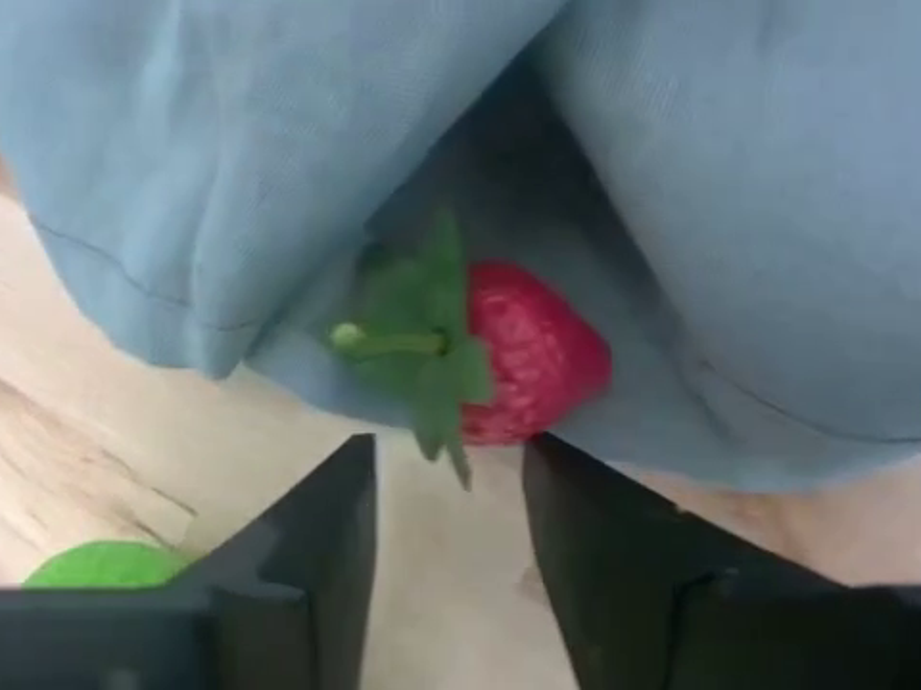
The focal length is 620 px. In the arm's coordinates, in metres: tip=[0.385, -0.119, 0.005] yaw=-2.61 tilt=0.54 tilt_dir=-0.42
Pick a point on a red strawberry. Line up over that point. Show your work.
Red strawberry: pixel (522, 355)
Where the gripper would land: (451, 455)
Gap right in the picture ~ 0.015 m
Gap up in the picture ~ 0.017 m
Picture right, in the arm's axes = (cos(yaw), sin(yaw)) = (cos(-2.61), sin(-2.61)) = (-0.862, -0.507)
Picture up, in the arm's axes = (-sin(yaw), cos(yaw)) = (0.507, -0.862)
Move = gap right * picture right + gap up * picture up = 0.015 * (-0.862, -0.507) + 0.017 * (0.507, -0.862) = (-0.004, -0.022) m
New position = tip + move = (0.385, -0.119) + (-0.004, -0.022) = (0.381, -0.141) m
Distance to move = sqrt((-0.004)**2 + (-0.022)**2) = 0.022 m
Already lined up (within 0.02 m)? 0.022 >= 0.02, so no
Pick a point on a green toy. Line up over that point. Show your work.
Green toy: pixel (114, 562)
Where the gripper would land: (451, 455)
Gap right in the picture ~ -0.065 m
Gap up in the picture ~ -0.022 m
Picture right, in the arm's axes = (cos(yaw), sin(yaw)) = (cos(-2.61), sin(-2.61)) = (-0.862, -0.507)
Picture up, in the arm's axes = (-sin(yaw), cos(yaw)) = (0.507, -0.862)
Move = gap right * picture right + gap up * picture up = -0.065 * (-0.862, -0.507) + (-0.022) * (0.507, -0.862) = (0.045, 0.052) m
New position = tip + move = (0.385, -0.119) + (0.045, 0.052) = (0.430, -0.067) m
Distance to move = sqrt(0.045**2 + 0.052**2) = 0.069 m
Already lined up (within 0.02 m)? 0.069 >= 0.02, so no
